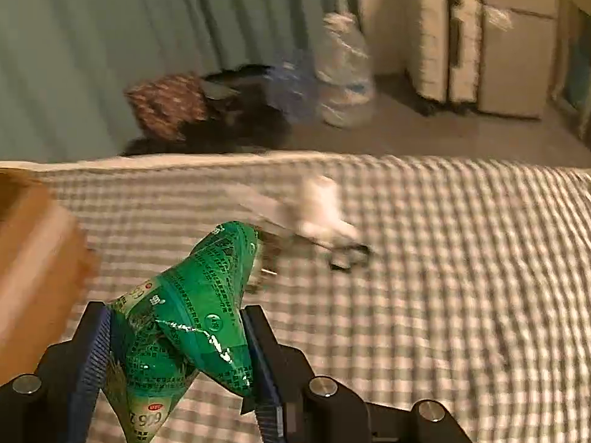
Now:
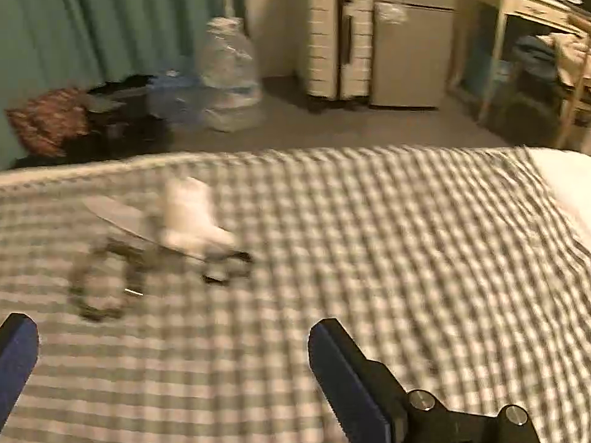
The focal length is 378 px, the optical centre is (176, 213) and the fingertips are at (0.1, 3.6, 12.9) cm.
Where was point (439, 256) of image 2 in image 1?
[525, 267]
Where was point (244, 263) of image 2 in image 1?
[364, 255]
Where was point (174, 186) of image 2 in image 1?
[309, 183]
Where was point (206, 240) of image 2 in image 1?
[335, 232]
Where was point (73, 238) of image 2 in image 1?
[213, 220]
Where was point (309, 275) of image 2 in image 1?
[416, 271]
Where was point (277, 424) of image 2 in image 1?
[378, 395]
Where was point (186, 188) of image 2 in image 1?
[319, 185]
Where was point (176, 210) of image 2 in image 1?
[310, 204]
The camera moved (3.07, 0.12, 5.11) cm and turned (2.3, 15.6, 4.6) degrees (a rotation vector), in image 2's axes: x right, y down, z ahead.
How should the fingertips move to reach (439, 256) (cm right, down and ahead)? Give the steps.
Same point in image 1: (525, 267)
Lens distortion: too large to triangulate
Depth by eye ≈ 27.0 cm
Right of the camera ≈ 22.9 cm
Down from the camera ≈ 3.7 cm
From the fingertips = (right, down, depth) - fingertips = (22.9, 3.7, 27.0) - (0.1, 3.6, 12.9) = (22.8, 0.1, 14.1) cm
Between the fingers? no
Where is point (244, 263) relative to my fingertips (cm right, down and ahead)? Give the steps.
Same point in image 1: (364, 255)
Lens distortion: too large to triangulate
Depth by eye ≈ 30.9 cm
Right of the camera = (x - centre x) * depth / focal length = (244 - 176) * 30.9 / 378 = 5.6 cm
Down from the camera = (y - centre y) * depth / focal length = (263 - 213) * 30.9 / 378 = 4.1 cm
From the fingertips = (right, down, depth) - fingertips = (5.6, 4.1, 30.9) - (0.1, 3.6, 12.9) = (5.5, 0.5, 18.0) cm
Between the fingers? no
